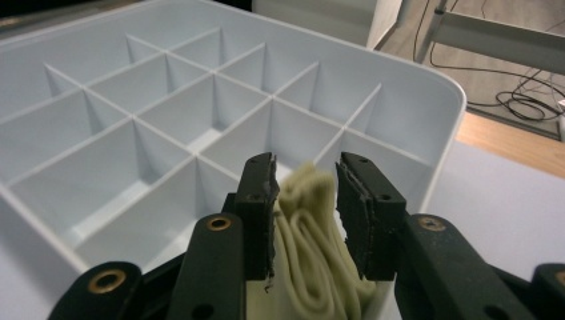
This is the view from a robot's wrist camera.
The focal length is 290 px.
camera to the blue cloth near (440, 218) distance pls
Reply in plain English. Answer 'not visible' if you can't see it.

not visible

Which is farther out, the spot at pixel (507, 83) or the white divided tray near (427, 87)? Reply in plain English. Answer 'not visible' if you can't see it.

Comparing the white divided tray near (427, 87) and the spot at pixel (507, 83), the more distant object is the spot at pixel (507, 83).

